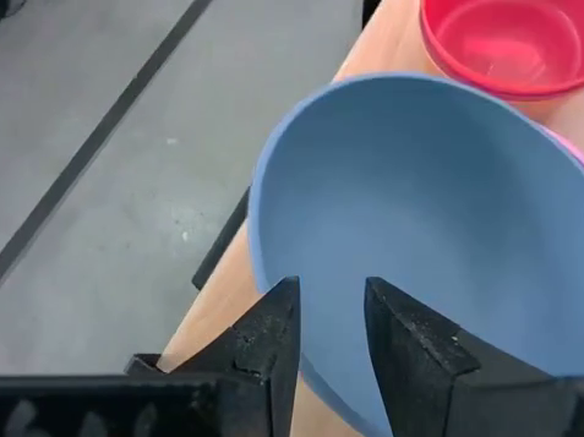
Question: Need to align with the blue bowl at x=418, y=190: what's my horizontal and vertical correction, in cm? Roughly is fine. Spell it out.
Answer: right five centimetres, up zero centimetres

